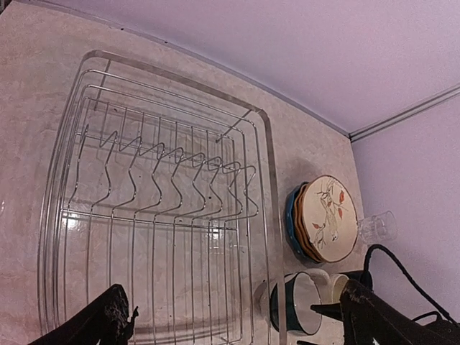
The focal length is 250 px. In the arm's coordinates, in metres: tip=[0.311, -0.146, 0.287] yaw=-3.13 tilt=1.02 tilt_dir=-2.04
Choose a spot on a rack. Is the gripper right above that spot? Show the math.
Rack: at (162, 183)
Where the gripper would land: (108, 276)
Error right in the image ≈ 0.071 m
Error up in the image ≈ 0.149 m
Image right, in the arm's axes = (cos(yaw), sin(yaw)) = (cos(-3.13), sin(-3.13)) = (-1.000, -0.012)
Image up, in the arm's axes = (-sin(yaw), cos(yaw)) = (0.012, -1.000)
Move = error right × image right + error up × image up = 0.071 × (-1.000, -0.012) + 0.149 × (0.012, -1.000) = (-0.069, -0.150) m
Goal = tip + move = (0.311, -0.146) + (-0.069, -0.150) = (0.242, -0.296) m
Distance to move = √((-0.069)² + (-0.150)²) = 0.165 m
Lined up (within 0.02 m)? 0.165 ≥ 0.02, so no
